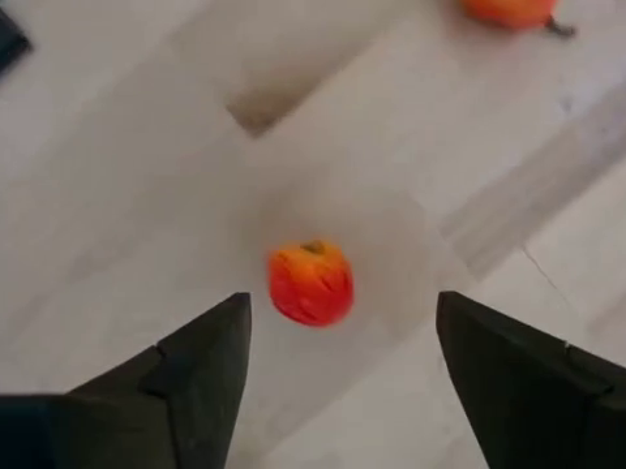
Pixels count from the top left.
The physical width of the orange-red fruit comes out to 3 cm.
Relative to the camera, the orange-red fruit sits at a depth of 13 cm.
